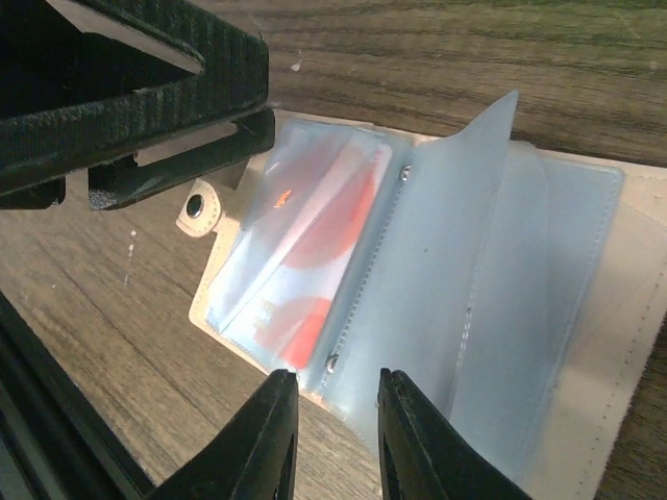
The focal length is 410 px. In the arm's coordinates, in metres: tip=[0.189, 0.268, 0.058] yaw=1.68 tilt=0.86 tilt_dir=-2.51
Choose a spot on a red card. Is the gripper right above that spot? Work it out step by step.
Red card: pixel (314, 234)
Going straight down, the gripper lands at: (403, 388)
Offset right in the picture ≈ -0.031 m
Offset up in the picture ≈ 0.055 m
Picture right, in the arm's axes = (cos(yaw), sin(yaw)) = (cos(1.68), sin(1.68)) = (-0.109, 0.994)
Picture up, in the arm's axes = (-sin(yaw), cos(yaw)) = (-0.994, -0.109)
Move = offset right · picture right + offset up · picture up = -0.031 · (-0.109, 0.994) + 0.055 · (-0.994, -0.109) = (-0.051, -0.037) m
New position = tip + move = (0.189, 0.268) + (-0.051, -0.037) = (0.138, 0.231) m
Distance to move = √((-0.051)² + (-0.037)²) = 0.063 m
Lined up (within 0.02 m)? 0.063 ≥ 0.02, so no
